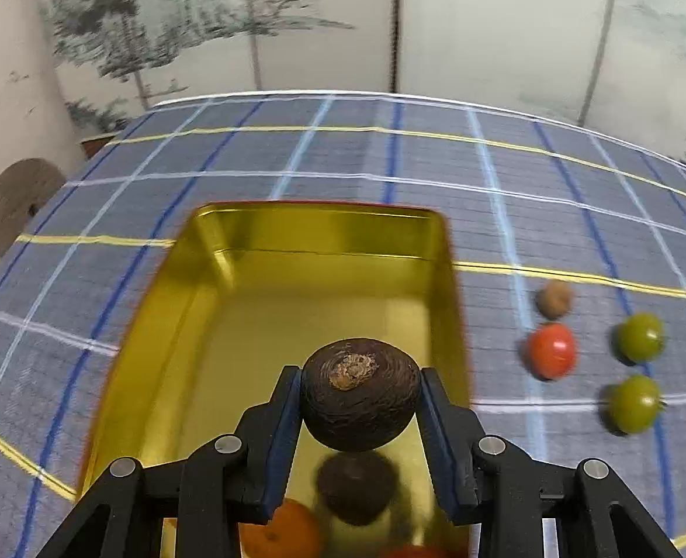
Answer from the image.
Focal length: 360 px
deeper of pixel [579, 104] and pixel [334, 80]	Pixel [334, 80]
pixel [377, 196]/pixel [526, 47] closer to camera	Pixel [377, 196]
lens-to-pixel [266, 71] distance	0.958 m
